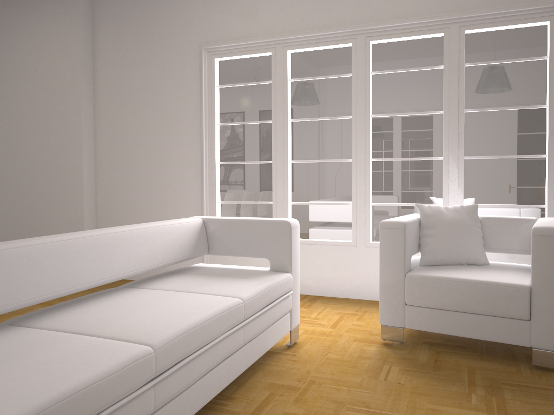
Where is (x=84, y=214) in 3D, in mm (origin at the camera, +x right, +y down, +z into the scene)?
(-2169, 196, 5410)

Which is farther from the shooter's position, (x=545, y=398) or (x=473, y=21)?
(x=473, y=21)

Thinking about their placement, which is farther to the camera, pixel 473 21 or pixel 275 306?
pixel 473 21

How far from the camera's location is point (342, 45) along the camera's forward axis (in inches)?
177

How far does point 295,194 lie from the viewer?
472 centimetres

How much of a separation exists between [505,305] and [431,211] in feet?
2.88

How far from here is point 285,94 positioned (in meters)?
4.67

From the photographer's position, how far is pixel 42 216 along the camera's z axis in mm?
5629

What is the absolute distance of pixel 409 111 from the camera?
4.30 m

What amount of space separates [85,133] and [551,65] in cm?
464

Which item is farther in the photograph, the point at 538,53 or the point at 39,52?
the point at 39,52

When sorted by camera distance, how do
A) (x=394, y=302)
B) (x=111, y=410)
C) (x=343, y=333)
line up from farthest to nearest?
(x=343, y=333)
(x=394, y=302)
(x=111, y=410)

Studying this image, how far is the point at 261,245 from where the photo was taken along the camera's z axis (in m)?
3.20

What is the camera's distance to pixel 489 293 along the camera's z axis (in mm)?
2875

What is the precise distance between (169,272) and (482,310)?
1.96 m

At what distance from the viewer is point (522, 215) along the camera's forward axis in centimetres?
399

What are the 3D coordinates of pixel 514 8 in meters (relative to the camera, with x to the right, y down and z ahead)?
(1.93, -1.53, 3.89)

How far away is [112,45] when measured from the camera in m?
5.40

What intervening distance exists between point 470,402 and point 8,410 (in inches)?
81.2

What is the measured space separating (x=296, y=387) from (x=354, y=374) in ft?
1.23

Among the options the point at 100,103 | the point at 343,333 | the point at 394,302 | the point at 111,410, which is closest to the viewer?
the point at 111,410

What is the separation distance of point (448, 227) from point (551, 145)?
4.17ft

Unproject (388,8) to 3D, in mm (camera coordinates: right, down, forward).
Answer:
(994, -1692, 4287)
